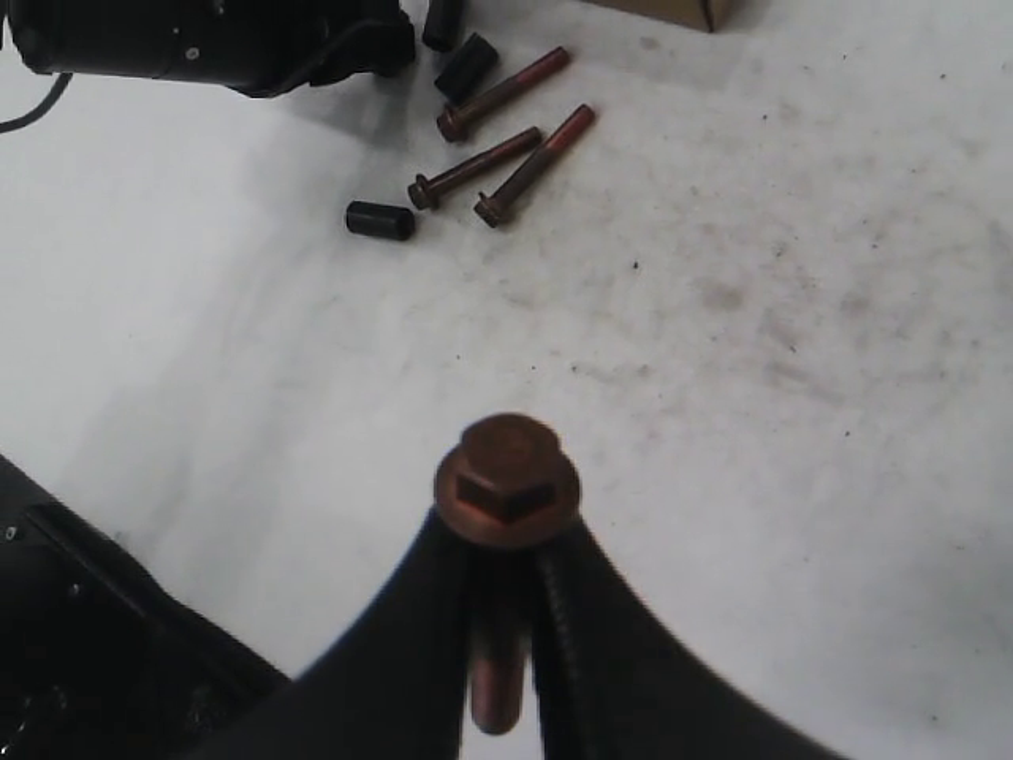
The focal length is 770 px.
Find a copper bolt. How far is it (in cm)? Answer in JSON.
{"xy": [507, 483], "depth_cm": 10.0}
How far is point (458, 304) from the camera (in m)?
0.391
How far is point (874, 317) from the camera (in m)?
0.308
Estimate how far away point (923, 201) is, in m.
0.308
